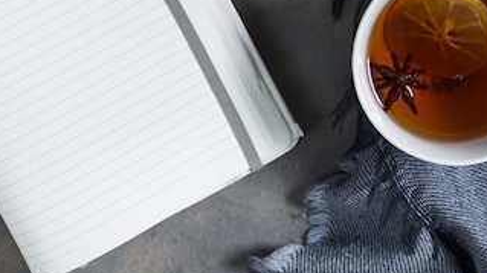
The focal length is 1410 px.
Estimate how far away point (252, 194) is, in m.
0.75
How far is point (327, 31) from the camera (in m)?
0.74
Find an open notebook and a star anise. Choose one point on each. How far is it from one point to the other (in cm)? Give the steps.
Open notebook: pixel (74, 32), depth ≈ 71.5 cm
Star anise: pixel (397, 81), depth ≈ 68.1 cm
Difference across the image ≈ 16.2 cm
Depth difference = 71.5 − 68.1 = 3.4 cm
Total distance = √(difference across the image² + depth difference²) = √(16.2² + 3.4²) = 16.6 cm
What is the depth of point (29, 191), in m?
0.72
